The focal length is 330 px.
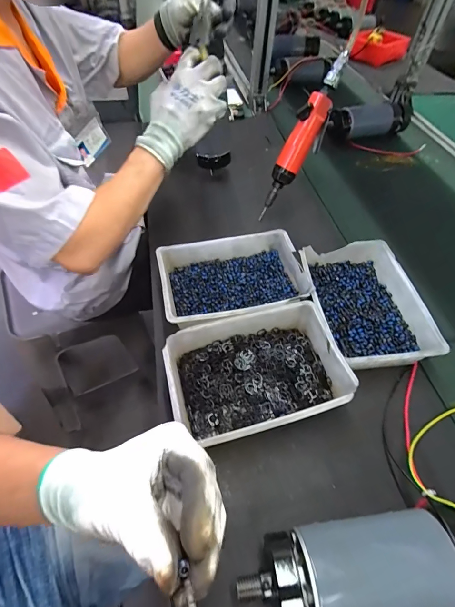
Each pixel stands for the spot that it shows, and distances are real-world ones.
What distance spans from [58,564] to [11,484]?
23.1cm

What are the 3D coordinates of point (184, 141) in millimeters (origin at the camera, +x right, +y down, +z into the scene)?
(-63, -238, 483)

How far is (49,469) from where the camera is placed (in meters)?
0.26

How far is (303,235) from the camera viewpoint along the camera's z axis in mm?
661

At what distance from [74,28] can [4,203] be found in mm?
437

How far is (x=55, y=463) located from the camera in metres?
0.26

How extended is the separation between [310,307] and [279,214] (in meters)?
0.27

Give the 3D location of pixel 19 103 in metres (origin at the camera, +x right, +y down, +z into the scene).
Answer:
(-0.276, -0.265, 0.436)

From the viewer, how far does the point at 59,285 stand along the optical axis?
0.67 m

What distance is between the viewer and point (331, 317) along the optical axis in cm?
47.6

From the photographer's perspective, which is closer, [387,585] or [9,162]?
[387,585]

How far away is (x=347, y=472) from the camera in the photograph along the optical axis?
35.6cm

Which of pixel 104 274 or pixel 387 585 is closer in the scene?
pixel 387 585

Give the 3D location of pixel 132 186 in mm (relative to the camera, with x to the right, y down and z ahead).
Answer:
(-131, -160, 450)

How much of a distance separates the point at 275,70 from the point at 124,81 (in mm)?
602

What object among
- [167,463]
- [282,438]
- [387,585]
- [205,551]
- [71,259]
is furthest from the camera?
[71,259]

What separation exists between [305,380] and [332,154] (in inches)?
27.55

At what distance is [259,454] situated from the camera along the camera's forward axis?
1.204 ft

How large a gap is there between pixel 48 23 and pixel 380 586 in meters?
0.90

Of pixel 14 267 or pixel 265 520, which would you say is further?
pixel 14 267

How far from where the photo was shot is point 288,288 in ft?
1.65

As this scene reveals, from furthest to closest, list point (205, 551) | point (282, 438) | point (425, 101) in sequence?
point (425, 101), point (282, 438), point (205, 551)

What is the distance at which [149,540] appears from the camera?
0.18 metres
